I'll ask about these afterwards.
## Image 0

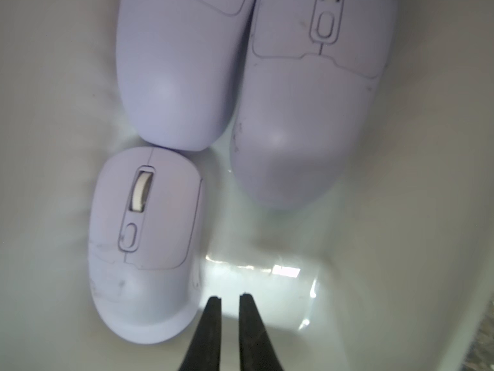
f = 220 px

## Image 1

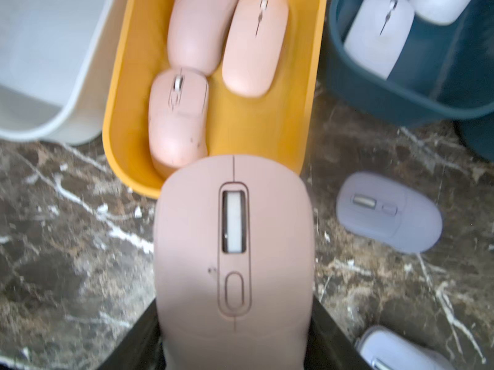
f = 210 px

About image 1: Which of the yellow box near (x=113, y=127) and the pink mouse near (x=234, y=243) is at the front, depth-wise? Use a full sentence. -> Of the yellow box near (x=113, y=127) and the pink mouse near (x=234, y=243), the one in front from the camera's view is the pink mouse.
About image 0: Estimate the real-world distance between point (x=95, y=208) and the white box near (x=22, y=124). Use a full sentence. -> The 3D distance between point (x=95, y=208) and the white box near (x=22, y=124) comes to 4.5 cm.
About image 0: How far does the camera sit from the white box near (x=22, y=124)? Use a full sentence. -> Seen from the camera, the white box near (x=22, y=124) lies at a depth of 7.5 cm.
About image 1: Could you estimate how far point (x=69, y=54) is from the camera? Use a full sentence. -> Point (x=69, y=54) appears at a camera distance of 22.7 cm.
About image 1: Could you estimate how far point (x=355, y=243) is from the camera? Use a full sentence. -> The range from the camera to point (x=355, y=243) is 23.4 cm.
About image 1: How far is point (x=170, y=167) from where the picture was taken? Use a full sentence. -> By my estimate, point (x=170, y=167) is 19.7 cm from the camera.
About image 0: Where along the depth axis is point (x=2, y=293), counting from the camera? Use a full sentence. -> Point (x=2, y=293) is at a depth of 8.0 cm.
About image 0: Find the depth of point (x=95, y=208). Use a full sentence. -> The distance between the lens and point (x=95, y=208) is 10.5 cm.
